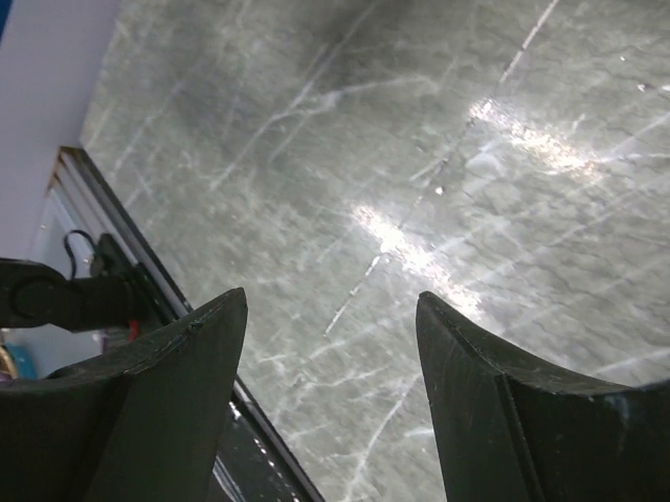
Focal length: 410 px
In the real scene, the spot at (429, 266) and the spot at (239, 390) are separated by 23.7 centimetres, point to point.
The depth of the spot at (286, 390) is 36.2 centimetres.
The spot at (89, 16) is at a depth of 53.2 centimetres.
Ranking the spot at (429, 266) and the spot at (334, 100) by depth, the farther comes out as the spot at (334, 100).
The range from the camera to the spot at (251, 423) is 39.0 centimetres.
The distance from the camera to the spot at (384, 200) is 30.3 centimetres.
